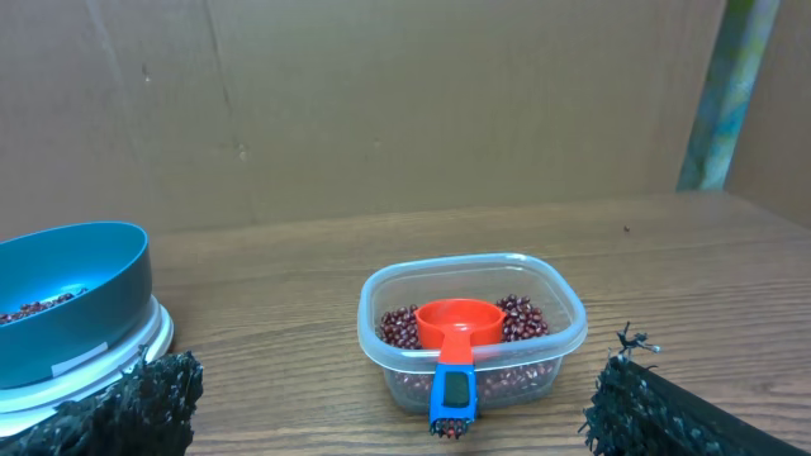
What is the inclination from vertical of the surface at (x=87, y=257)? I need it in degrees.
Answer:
11
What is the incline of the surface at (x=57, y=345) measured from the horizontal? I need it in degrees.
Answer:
73
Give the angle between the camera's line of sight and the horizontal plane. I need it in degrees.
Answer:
26
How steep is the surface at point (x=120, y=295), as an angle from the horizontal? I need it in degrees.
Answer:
75
